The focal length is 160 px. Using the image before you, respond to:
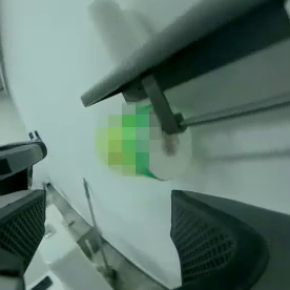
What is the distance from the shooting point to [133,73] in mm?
154

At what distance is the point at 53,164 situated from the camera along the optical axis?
1624 mm

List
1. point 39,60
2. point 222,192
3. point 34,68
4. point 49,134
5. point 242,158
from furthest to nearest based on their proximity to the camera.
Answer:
point 49,134 → point 34,68 → point 39,60 → point 222,192 → point 242,158

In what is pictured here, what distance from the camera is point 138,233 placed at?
675 mm

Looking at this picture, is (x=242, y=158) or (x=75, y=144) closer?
(x=242, y=158)

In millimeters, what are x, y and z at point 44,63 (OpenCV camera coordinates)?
(-417, -338, 518)

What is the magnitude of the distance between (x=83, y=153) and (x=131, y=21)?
600 millimetres

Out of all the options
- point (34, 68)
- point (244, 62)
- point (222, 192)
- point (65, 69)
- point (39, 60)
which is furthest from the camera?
point (34, 68)

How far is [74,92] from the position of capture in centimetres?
44.8

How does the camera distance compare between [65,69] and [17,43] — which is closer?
[65,69]

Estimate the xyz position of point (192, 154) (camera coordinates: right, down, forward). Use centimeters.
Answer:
(8.0, 1.8, 27.1)

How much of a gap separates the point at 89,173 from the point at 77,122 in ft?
1.012

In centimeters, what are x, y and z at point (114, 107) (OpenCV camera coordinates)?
(-6.9, -8.4, 34.8)

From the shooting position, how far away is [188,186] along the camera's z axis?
31.5 centimetres

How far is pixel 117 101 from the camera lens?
0.329 metres

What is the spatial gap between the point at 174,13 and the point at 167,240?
580 millimetres

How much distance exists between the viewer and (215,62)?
169mm

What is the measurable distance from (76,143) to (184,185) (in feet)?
1.775

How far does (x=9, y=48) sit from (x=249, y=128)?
177.7cm

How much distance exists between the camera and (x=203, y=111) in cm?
21.6

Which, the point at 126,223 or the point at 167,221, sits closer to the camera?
the point at 167,221

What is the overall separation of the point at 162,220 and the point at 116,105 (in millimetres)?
343

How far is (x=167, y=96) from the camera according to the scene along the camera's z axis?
9.36 inches
